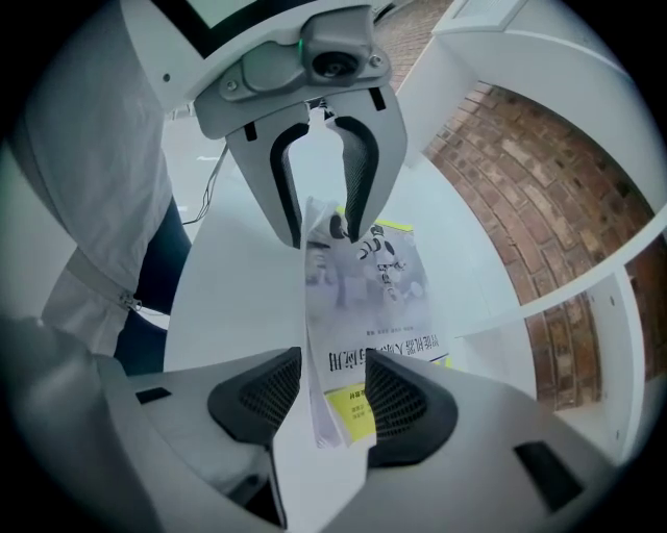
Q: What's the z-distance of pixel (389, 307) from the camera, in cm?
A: 17.1 cm
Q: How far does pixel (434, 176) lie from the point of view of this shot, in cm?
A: 49.1 cm
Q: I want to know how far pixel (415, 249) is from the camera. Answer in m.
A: 0.242 m
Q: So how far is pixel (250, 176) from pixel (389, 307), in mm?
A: 176 mm
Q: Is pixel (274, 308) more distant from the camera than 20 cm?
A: no
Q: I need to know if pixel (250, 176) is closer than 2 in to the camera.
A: no
